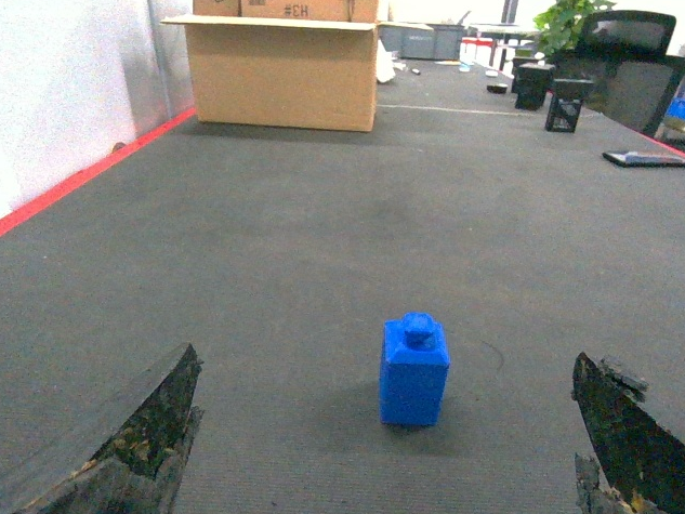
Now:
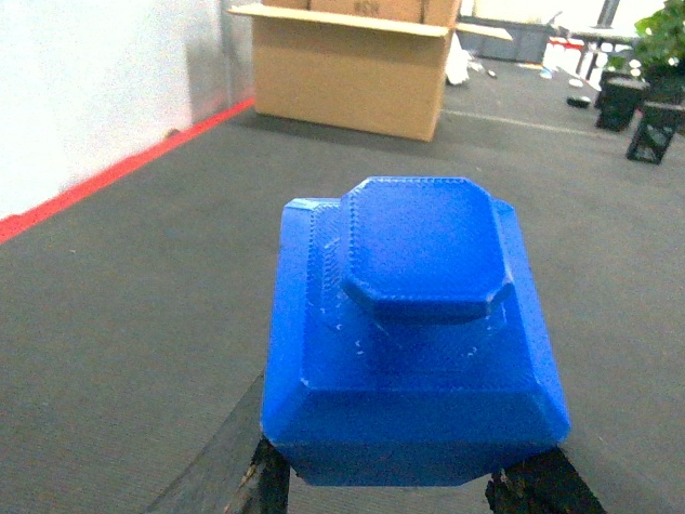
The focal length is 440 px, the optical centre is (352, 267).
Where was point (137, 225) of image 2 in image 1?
[106, 228]
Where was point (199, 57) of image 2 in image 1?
[136, 71]
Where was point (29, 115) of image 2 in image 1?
out of view
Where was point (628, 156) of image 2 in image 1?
[546, 128]
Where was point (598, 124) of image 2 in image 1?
[518, 106]
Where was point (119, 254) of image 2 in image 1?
[94, 254]
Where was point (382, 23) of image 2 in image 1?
[313, 22]
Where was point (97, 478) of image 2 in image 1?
hidden
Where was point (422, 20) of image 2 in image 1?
[349, 18]
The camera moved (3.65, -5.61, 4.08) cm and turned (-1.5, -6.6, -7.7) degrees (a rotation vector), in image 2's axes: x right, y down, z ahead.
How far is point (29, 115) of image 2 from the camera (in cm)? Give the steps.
In image 1: out of view, so can't triangulate
Depth by eye: about 62.1 cm
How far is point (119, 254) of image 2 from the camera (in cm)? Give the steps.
In image 1: (94, 254)
Lens distortion: small
Corrected for the turn = (94, 254) rotated by (1.5, 6.6, 7.7) degrees = (162, 214)
Shift in x = 162 - 119 = 43 px
Pixels from centre = 162 - 352 = -190 px
Depth = (focal length * move right - pixels from centre * move ahead) / shift = (440 * 3.65 - (-190) * 4.08) / 43 = (1606 - (-775.2)) / 43 = 2381.2 / 43 = 55.4 cm
